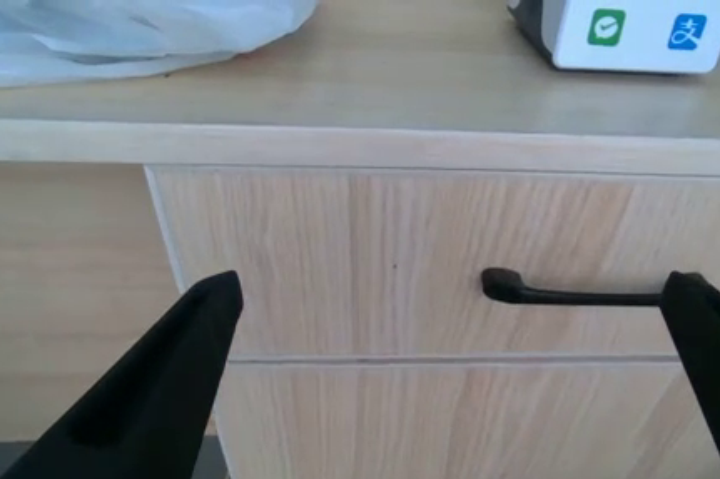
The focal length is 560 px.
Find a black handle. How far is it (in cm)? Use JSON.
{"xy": [575, 296], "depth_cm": 28.7}
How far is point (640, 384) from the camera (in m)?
0.368
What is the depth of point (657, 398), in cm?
37.8
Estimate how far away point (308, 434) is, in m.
0.379
